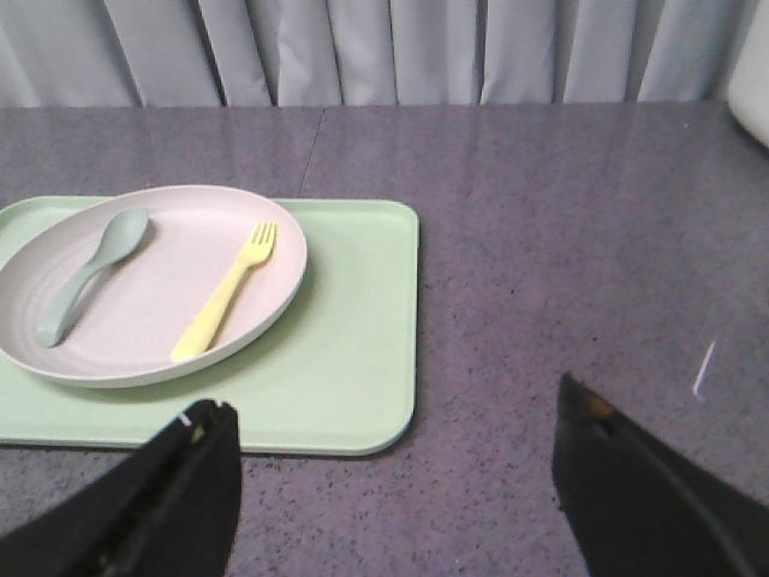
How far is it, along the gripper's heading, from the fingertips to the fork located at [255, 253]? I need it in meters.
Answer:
Around 0.358 meters forward.
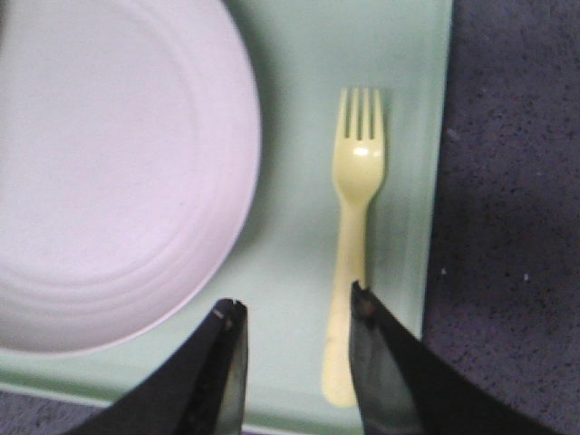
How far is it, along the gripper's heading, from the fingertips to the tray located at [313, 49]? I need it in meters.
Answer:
Around 0.146 meters forward.
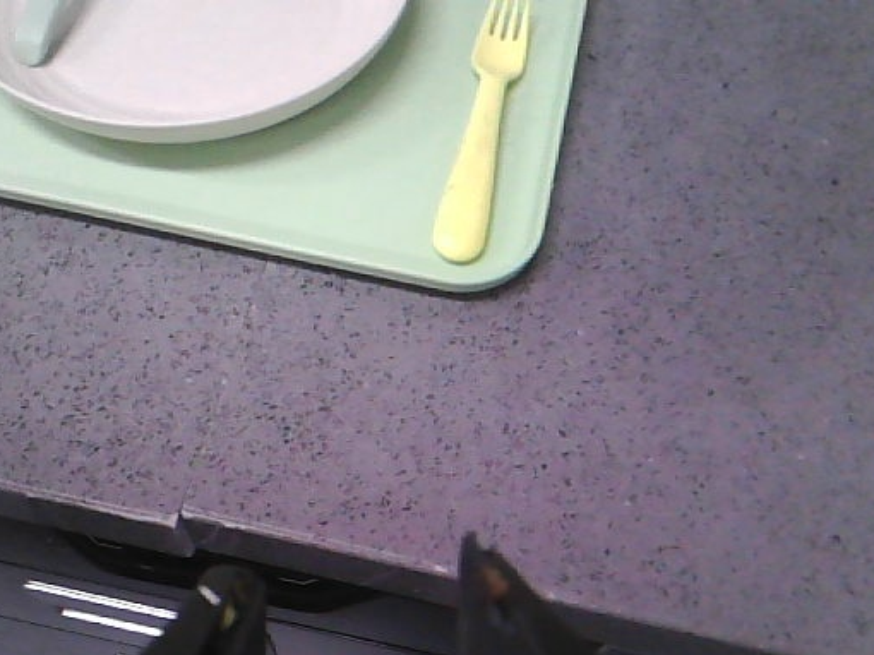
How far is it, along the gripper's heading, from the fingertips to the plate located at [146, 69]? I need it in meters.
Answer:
Around 0.338 meters forward.
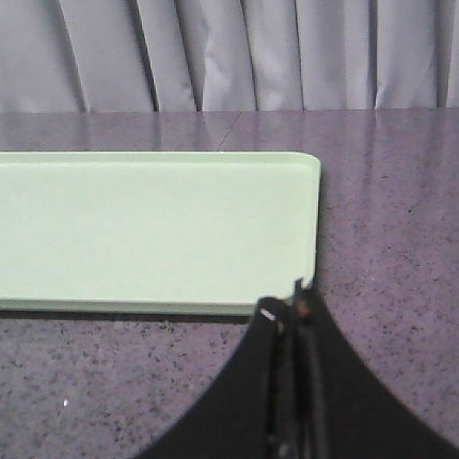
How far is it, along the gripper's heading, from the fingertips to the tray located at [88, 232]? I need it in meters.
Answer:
Around 0.257 meters forward.
